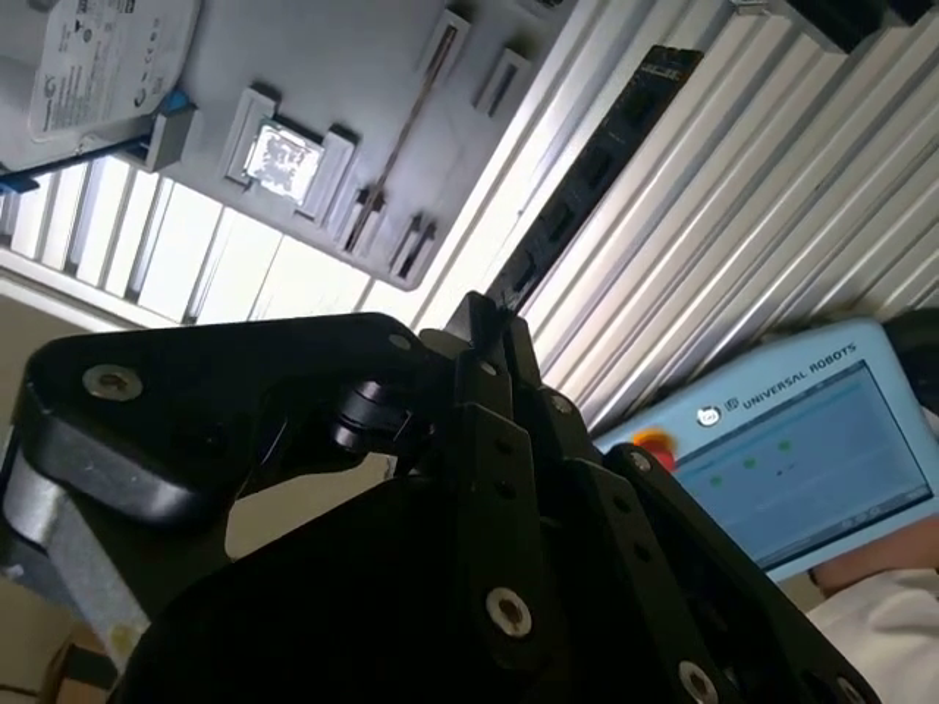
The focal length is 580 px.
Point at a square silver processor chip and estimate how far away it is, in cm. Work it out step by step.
Location: (282, 162)
Endpoints: (252, 147), (314, 175)
Apparent size = sqrt((314 - 252)^2 + (175 - 147)^2) = 68 px
Physical size ≈ 3.7 cm
Depth = focal length * physical size / apparent size = 580 * 3.7 / 68 = 31.6 cm
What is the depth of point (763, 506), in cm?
45.4
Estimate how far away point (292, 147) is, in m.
0.32
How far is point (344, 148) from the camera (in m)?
0.33
